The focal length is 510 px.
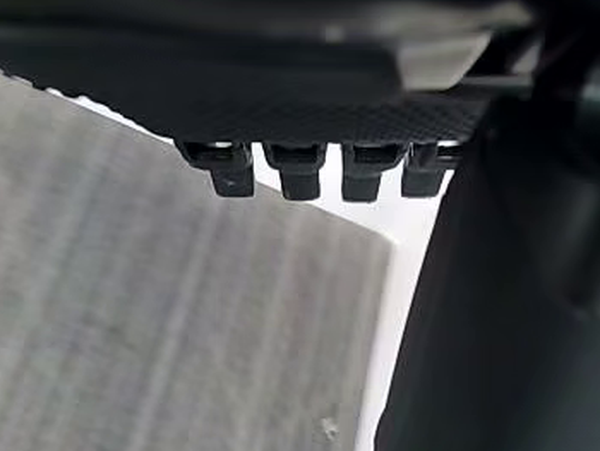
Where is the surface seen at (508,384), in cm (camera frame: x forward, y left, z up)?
(4.3, -1.9, -1.4)

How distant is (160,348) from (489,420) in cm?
58.3

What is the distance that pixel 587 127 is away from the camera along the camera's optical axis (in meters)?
0.04

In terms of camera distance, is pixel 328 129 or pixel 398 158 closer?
pixel 328 129

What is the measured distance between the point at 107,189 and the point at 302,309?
0.28 metres

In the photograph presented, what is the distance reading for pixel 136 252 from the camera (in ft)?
2.03

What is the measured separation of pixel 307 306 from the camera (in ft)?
2.22

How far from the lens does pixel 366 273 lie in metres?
0.73

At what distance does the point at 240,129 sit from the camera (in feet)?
0.24

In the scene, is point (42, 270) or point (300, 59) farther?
point (42, 270)

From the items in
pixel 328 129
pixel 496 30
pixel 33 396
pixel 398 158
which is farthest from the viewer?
pixel 33 396

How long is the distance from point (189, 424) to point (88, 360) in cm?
13.1

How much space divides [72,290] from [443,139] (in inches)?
22.82

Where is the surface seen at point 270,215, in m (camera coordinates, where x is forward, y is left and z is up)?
(0.705, 0.040, 0.013)

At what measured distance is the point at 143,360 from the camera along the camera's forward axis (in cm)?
57.4

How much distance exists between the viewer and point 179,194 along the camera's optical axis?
26.22 inches

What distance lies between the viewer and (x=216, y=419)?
57.8cm

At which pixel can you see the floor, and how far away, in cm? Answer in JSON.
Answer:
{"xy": [7, 283], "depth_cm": 55.5}
